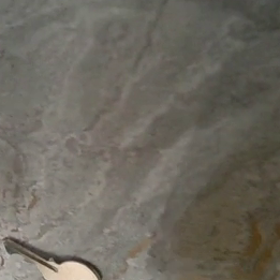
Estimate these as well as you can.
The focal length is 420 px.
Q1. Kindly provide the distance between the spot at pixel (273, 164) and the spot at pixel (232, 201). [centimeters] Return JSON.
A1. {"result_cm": 1.1}

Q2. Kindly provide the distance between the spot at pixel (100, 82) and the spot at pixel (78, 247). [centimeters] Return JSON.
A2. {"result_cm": 5.0}

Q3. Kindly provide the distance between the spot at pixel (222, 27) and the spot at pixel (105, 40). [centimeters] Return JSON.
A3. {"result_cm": 1.8}

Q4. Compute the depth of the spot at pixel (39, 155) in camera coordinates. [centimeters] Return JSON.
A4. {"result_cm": 9.0}

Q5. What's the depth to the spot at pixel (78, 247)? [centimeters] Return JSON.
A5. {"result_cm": 10.5}

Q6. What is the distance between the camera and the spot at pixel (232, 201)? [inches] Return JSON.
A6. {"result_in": 3.2}

